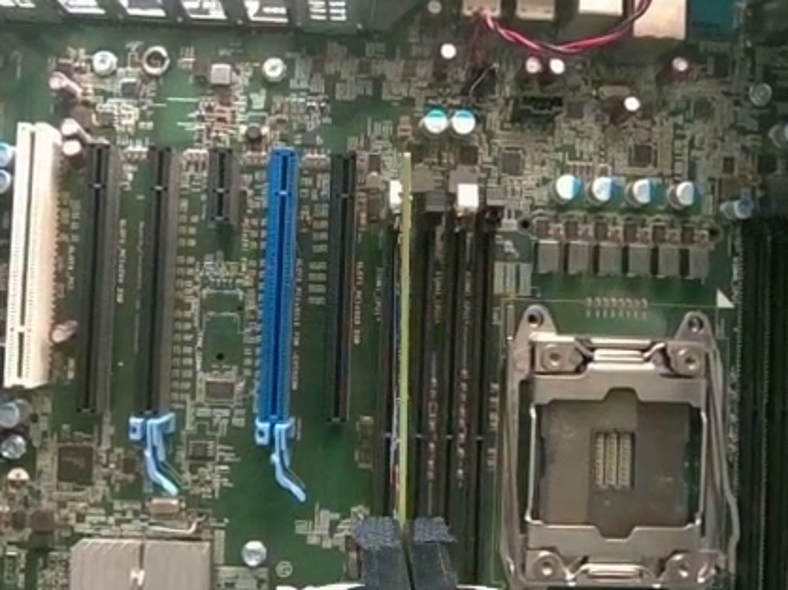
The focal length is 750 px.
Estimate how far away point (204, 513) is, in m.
0.252
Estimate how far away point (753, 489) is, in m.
0.253
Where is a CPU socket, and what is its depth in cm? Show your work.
Pixel: (611, 445)
Edge pixels: (609, 587), (620, 338)
Span in pixels = √((620 - 609)² + (587 - 338)²) = 249 px
True span ≈ 8.4 cm
Distance = focal length · true span / span in pixels = 750 · 8.4 / 249 = 25.3 cm
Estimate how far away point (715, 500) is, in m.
0.255
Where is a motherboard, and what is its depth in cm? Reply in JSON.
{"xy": [293, 285], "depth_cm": 25.4}
